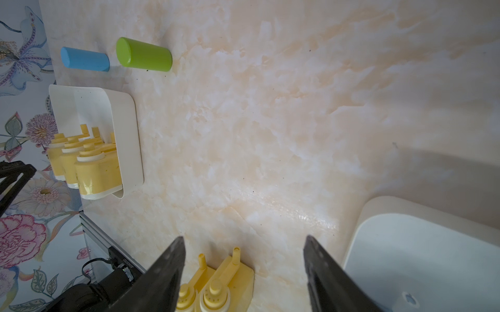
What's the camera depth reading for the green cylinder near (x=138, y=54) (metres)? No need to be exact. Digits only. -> 0.20
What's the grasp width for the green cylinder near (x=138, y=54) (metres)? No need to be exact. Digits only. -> 0.03
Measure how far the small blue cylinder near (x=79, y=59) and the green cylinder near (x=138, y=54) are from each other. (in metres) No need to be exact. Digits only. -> 0.17
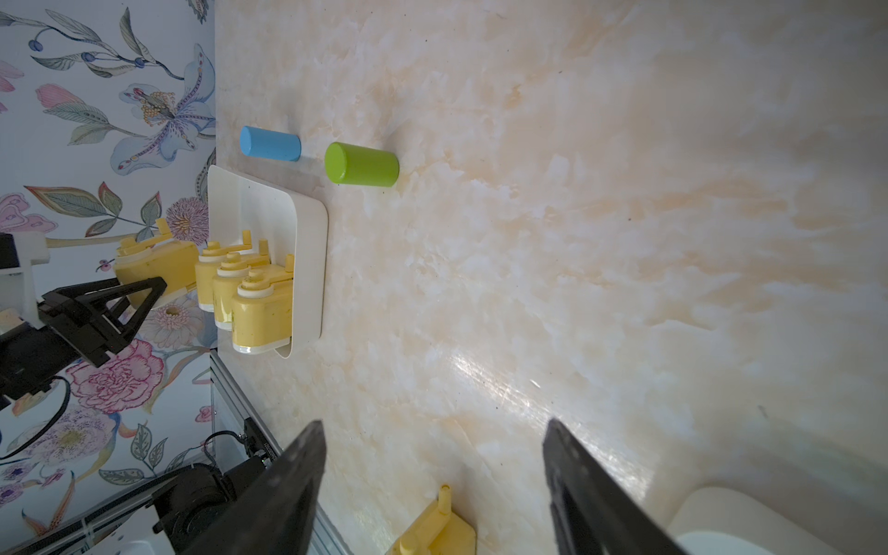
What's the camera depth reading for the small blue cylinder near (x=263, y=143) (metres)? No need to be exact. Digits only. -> 0.34
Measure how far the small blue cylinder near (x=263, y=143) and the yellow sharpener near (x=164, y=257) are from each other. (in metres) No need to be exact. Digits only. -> 0.19
